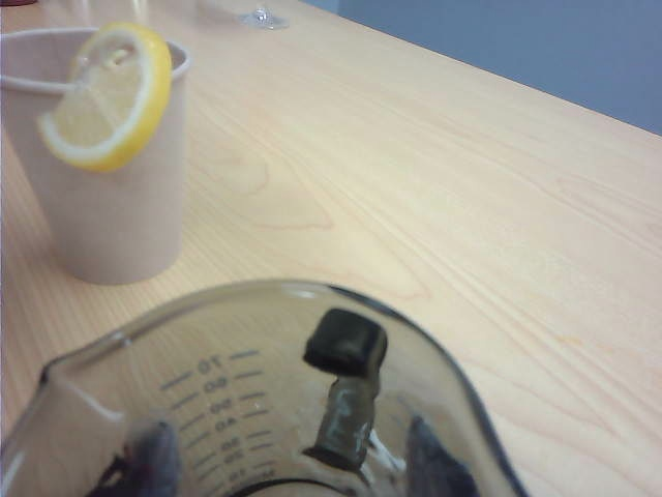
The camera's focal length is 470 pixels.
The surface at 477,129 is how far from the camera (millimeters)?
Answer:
412 mm
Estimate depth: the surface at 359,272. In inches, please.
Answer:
9.3 in
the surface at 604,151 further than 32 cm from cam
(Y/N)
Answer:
Y
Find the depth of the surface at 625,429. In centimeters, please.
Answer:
17.9 cm
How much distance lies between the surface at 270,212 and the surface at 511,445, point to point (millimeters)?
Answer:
170 mm
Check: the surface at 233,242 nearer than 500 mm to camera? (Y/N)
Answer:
Y
